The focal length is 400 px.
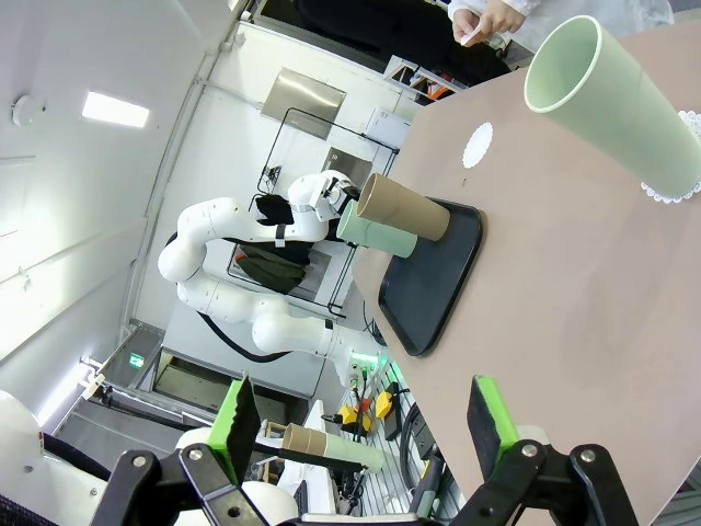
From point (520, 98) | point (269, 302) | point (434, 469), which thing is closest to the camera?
point (520, 98)

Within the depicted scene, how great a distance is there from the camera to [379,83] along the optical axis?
4.228 meters

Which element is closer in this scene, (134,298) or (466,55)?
(466,55)

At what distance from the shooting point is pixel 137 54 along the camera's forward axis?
2349mm

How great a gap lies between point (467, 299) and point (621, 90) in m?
0.396

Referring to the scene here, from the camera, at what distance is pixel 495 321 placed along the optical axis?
0.475m

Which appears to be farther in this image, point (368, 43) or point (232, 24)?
point (232, 24)

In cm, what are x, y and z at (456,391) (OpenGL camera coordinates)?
(13.5, -15.7, -49.9)

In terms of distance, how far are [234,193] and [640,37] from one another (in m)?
4.423

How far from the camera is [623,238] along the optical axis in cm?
31.3

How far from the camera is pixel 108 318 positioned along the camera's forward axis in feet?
12.409

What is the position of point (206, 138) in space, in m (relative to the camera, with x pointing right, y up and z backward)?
(-1.703, 1.550, -4.192)

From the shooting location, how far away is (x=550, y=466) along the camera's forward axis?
88 millimetres

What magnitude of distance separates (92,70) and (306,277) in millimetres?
3184

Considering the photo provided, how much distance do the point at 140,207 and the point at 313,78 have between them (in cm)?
238.8

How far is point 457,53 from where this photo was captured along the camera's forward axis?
2.212 metres

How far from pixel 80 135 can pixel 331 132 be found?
9.166 feet

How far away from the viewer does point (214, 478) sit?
0.082 metres

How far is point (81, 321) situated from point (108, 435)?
3.579 ft

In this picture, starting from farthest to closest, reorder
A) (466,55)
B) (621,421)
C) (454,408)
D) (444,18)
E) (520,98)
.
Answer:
1. (466,55)
2. (444,18)
3. (520,98)
4. (454,408)
5. (621,421)

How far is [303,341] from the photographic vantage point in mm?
1115

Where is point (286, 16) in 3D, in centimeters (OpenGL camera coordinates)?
(-79.6, 301.2, -395.4)

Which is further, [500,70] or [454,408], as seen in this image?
[500,70]
